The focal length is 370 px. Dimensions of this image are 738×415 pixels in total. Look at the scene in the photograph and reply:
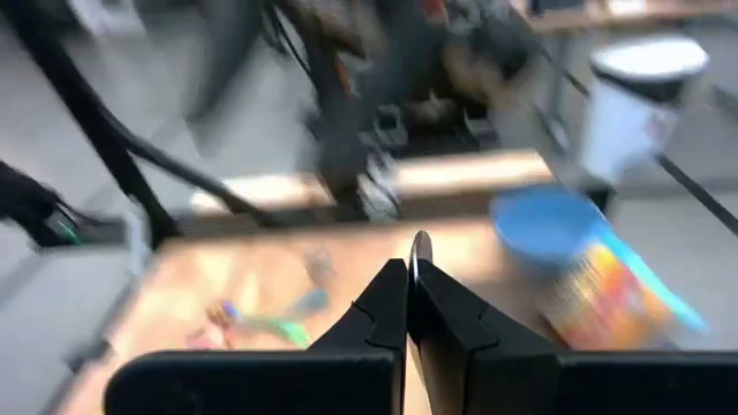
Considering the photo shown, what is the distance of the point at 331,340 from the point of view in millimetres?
60

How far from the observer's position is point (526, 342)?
0.06m

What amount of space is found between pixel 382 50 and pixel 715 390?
0.14 metres

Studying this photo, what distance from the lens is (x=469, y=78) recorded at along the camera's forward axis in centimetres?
15.0

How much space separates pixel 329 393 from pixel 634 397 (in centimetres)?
2.9

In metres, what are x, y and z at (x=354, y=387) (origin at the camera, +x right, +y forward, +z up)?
(-0.002, 0.035, -0.017)

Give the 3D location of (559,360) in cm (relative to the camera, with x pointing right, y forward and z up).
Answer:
(1.8, 3.5, -1.4)

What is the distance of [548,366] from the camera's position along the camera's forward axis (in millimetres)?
37

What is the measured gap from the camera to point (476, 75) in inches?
5.91

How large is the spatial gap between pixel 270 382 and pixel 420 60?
0.463 feet

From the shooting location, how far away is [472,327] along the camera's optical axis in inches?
2.56

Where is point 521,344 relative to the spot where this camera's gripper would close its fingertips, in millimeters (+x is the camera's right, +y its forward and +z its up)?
(13, -50, -3)

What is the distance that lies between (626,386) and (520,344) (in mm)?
25

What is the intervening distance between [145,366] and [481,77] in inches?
5.89

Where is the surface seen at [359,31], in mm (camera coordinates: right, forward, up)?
(-5, 150, 72)

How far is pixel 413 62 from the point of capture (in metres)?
0.15

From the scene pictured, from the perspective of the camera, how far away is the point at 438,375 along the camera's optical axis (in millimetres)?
76

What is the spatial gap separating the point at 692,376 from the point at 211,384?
0.04 meters

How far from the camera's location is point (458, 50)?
149 mm
